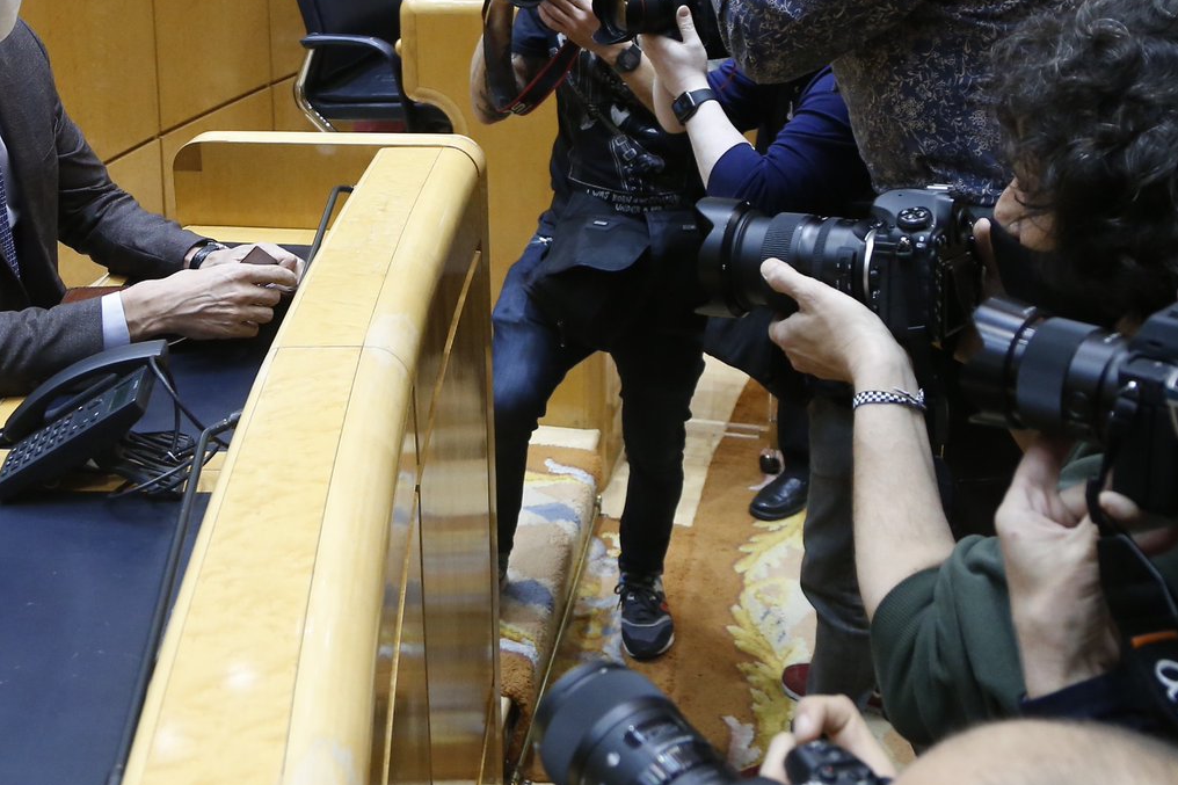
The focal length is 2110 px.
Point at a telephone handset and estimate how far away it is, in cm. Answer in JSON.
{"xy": [75, 418], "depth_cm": 179.0}
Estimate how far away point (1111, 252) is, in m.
1.56
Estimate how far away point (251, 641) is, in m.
1.34
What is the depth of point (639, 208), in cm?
283.9
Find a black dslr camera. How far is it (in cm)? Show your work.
Location: (852, 261)
Opposite edges: (703, 252), (980, 270)
Apparent size = √((980 - 703)² + (270 - 252)²) = 278 px
Actual size ≈ 21.9 cm
Distance = focal length × actual size / apparent size = 2110 × 21.9 / 278 = 166.2 cm
